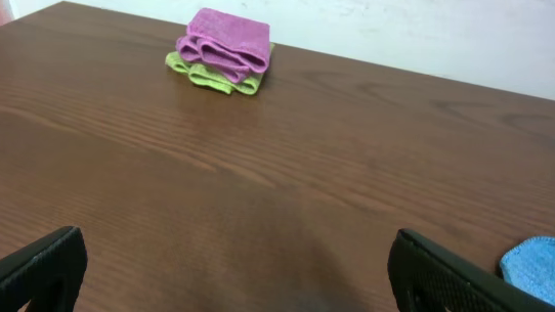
Find the gripper displacement, left-right and up-down in the camera view, that aligns it with the blue cloth near (531, 262). Answer in centimeters. Roughly is fine. Positive means right and up. Answer: (26, -16)
Along the direction of approach, how far does the purple cloth near (226, 44) lie ahead of the tips, in centimeters? Roughly is fine. Answer: 35
How much approach distance remains between the fingertips and the yellow-green cloth near (204, 76), in centimeters? Roughly is fine. Answer: 36
Teleop check — nudging the hand 30 cm forward, would it still be short of the blue cloth near (531, 262)? True or false? Answer: false
Compute the lateral displacement of the yellow-green cloth near (204, 76) from the center of the fingertips. Answer in centimeters. Roughly is fine. Count right as positive. Answer: -4
